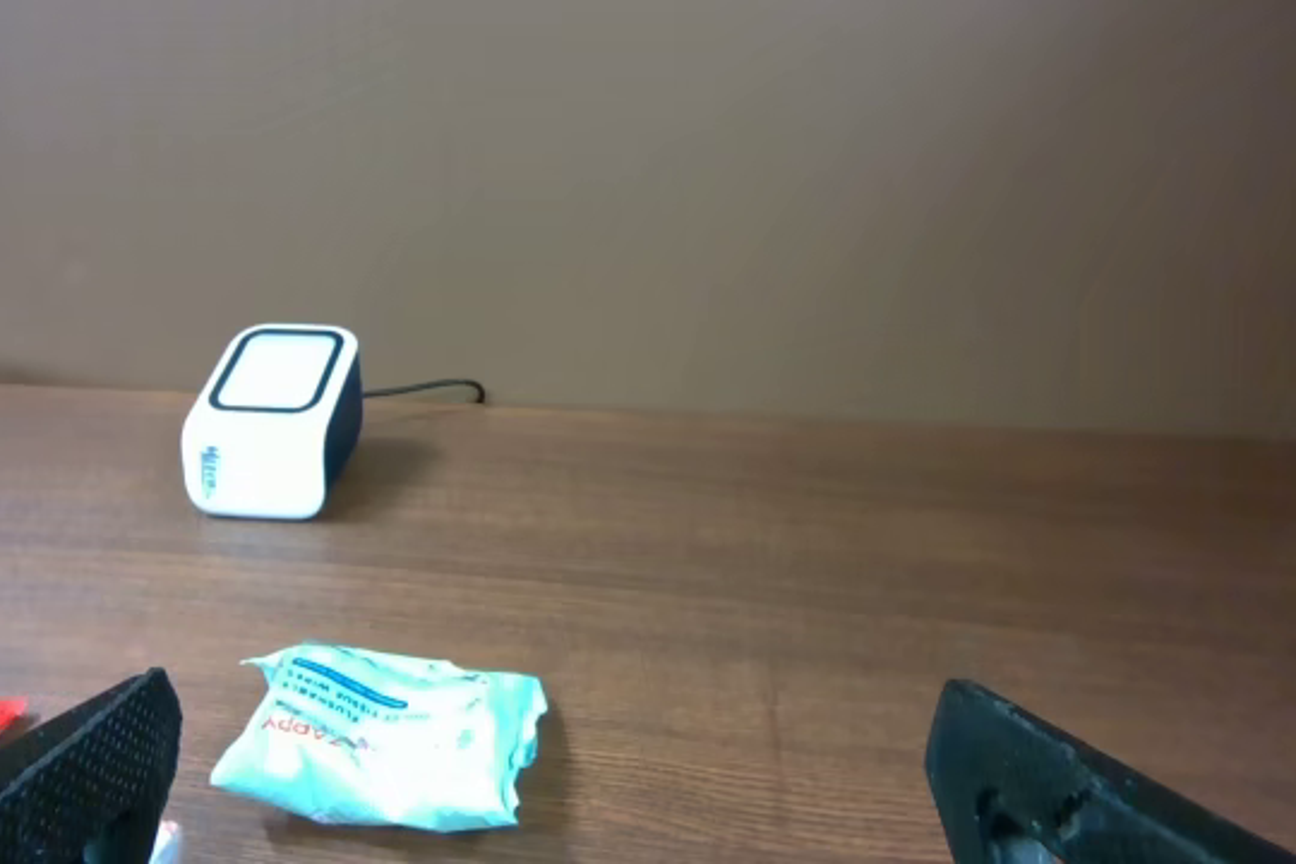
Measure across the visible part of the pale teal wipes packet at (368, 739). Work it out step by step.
Real span ~ 10.5 cm
Edges: (248, 722), (531, 763)
Span in the image = sqrt((531 - 248)**2 + (763 - 722)**2) = 286 px
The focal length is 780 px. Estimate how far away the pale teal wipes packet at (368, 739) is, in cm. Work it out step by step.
Depth = focal length * real span / span in the image = 780 * 10.5 / 286 = 28.6 cm
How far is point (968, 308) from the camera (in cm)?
57.0
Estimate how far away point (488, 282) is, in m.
0.600
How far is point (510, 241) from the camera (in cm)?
58.3
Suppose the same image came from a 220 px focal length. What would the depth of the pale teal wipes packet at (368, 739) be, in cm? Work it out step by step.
Depth = focal length * real span / span in the image = 220 * 10.5 / 286 = 8.1 cm
